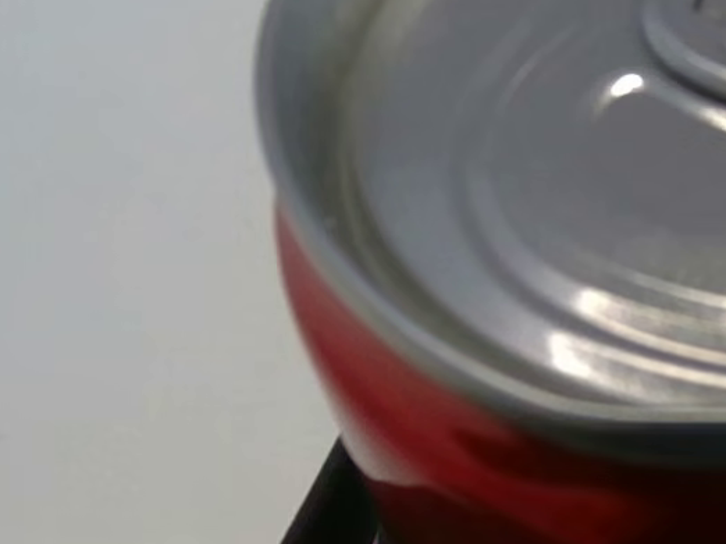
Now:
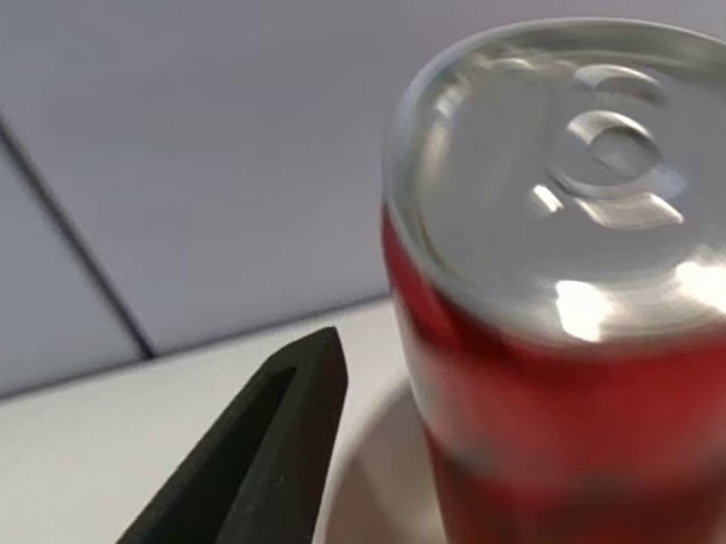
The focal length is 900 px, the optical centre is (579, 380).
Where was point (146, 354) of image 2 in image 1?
out of view
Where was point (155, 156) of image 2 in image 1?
out of view
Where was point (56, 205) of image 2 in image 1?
out of view
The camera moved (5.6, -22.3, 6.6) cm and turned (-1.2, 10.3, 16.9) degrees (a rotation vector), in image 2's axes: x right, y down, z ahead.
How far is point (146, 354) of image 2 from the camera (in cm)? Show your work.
Match in image 1: out of view, so can't triangulate
Depth ≈ 29.3 cm
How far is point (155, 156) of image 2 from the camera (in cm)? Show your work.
Match in image 1: out of view, so can't triangulate
Depth ≈ 22.5 cm
